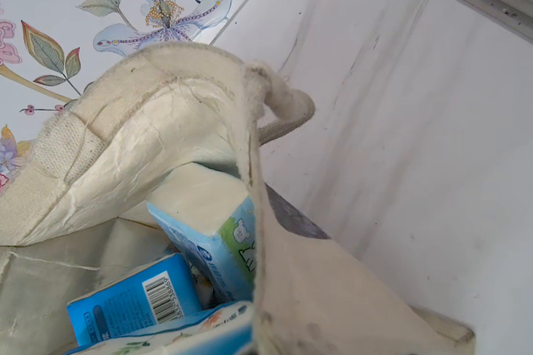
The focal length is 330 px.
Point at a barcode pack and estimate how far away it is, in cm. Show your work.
Pixel: (125, 304)
Endpoints: (71, 322), (192, 281)
Size in pixels = √((192 − 71)² + (322 − 281)²) = 128 px
Physical size ≈ 9.7 cm
Depth = focal length × physical size / size in pixels = 330 × 9.7 / 128 = 25.0 cm
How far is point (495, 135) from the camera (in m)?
0.288
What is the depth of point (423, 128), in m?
0.325
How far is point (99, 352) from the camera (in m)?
0.204
